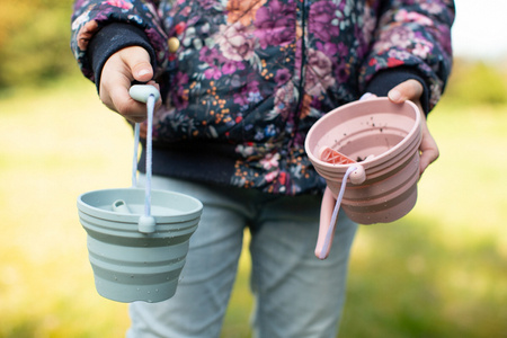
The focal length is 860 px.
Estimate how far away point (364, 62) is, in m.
1.107
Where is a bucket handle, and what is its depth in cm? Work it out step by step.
Pixel: (150, 101)
Opposite edges: (144, 85), (145, 232)
Span in pixels = √((145 − 144)² + (232 − 85)²) = 147 px
True span ≈ 15.0 cm
Depth = focal length × true span ÷ span in pixels = 860 × 15.0 ÷ 147 = 87.8 cm
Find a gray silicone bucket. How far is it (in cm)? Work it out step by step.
Pixel: (139, 231)
Opposite edges: (134, 301), (148, 87)
Span in pixels = √((148 − 134)² + (301 − 87)²) = 214 px
True span ≈ 22.0 cm
Depth = focal length × true span ÷ span in pixels = 860 × 22.0 ÷ 214 = 88.4 cm
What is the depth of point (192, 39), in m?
1.028
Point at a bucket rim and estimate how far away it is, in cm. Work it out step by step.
Pixel: (136, 215)
Opposite edges: (77, 203), (202, 207)
Span in pixels = √((202 − 77)² + (207 − 203)²) = 125 px
True span ≈ 12.6 cm
Depth = focal length × true span ÷ span in pixels = 860 × 12.6 ÷ 125 = 86.7 cm
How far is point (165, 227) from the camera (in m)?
0.853
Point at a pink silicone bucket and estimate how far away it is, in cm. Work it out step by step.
Pixel: (377, 169)
Opposite edges: (357, 101), (387, 222)
Span in pixels = √((387 − 357)² + (222 − 101)²) = 125 px
True span ≈ 13.9 cm
Depth = focal length × true span ÷ span in pixels = 860 × 13.9 ÷ 125 = 95.6 cm
